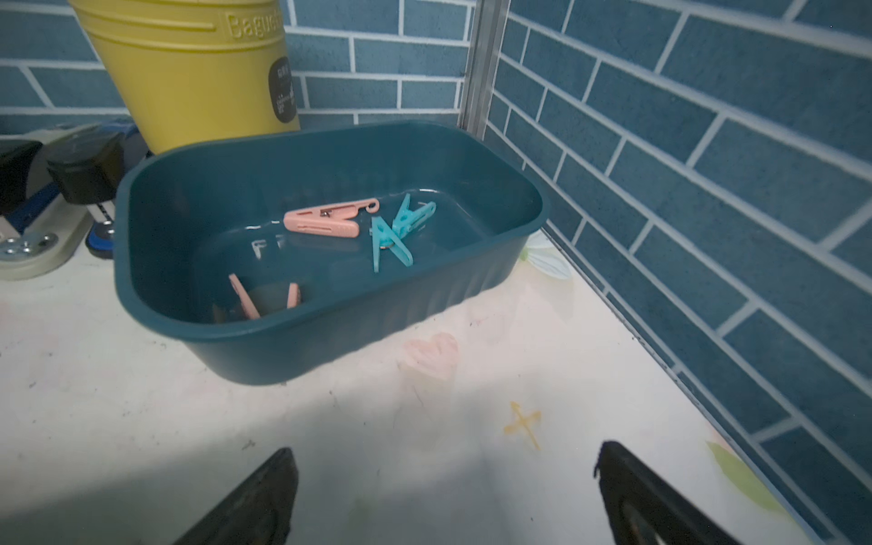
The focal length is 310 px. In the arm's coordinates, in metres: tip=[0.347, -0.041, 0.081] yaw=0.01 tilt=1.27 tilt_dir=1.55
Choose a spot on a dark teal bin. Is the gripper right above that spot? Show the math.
Dark teal bin: at (204, 201)
Spot straight below the gripper: (423, 514)
Error right in the picture ≈ -0.171 m
Error up in the picture ≈ 0.165 m
Picture right, in the arm's axes = (cos(yaw), sin(yaw)) = (cos(0.01), sin(0.01)) = (1.000, 0.010)
Picture up, in the arm's axes = (-sin(yaw), cos(yaw)) = (-0.010, 1.000)
Move = error right · picture right + error up · picture up = -0.171 · (1.000, 0.010) + 0.165 · (-0.010, 1.000) = (-0.173, 0.163) m
Goal = tip + move = (0.347, -0.041) + (-0.173, 0.163) = (0.174, 0.122) m
Distance to move = √((-0.173)² + 0.163²) = 0.238 m
Lined up (within 0.02 m)? 0.238 ≥ 0.02, so no
